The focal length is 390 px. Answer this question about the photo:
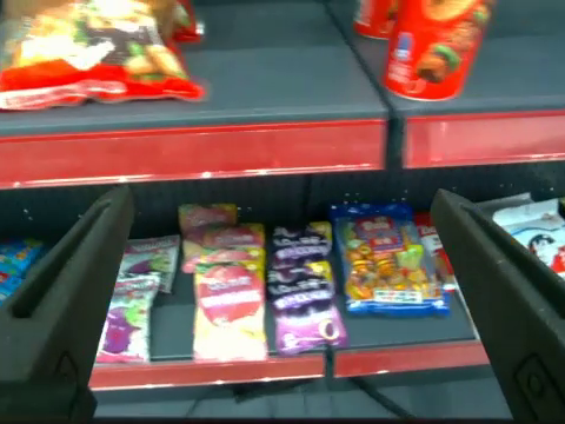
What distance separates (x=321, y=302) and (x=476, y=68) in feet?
1.34

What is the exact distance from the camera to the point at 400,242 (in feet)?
2.37

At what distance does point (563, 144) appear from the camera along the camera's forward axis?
334 millimetres

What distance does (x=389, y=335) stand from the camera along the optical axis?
2.056 feet

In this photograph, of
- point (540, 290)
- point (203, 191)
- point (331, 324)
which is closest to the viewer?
point (540, 290)

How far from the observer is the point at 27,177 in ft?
0.97

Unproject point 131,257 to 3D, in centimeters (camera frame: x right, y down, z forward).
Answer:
(-28.4, 8.6, 70.7)

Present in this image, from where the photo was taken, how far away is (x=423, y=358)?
627mm

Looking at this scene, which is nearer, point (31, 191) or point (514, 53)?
point (514, 53)

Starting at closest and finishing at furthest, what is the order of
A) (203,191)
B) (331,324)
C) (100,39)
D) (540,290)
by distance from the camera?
1. (540,290)
2. (100,39)
3. (331,324)
4. (203,191)

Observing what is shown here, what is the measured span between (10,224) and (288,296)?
1.862 feet

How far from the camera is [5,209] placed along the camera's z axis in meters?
0.71

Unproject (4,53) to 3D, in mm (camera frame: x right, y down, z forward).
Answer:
(-239, -136, 319)

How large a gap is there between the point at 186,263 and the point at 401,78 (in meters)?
0.51

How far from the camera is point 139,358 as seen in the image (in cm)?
57.6

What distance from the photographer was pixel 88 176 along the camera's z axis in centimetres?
30.2

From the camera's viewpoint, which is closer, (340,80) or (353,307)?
(340,80)

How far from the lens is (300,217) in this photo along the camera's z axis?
0.79m

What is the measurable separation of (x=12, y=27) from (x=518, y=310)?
40.9 centimetres

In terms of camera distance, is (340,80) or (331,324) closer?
(340,80)

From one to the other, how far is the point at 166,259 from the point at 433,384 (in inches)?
28.56

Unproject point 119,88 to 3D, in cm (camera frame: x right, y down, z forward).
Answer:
(-13.7, -10.3, 31.8)

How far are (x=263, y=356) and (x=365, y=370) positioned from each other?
0.547 feet
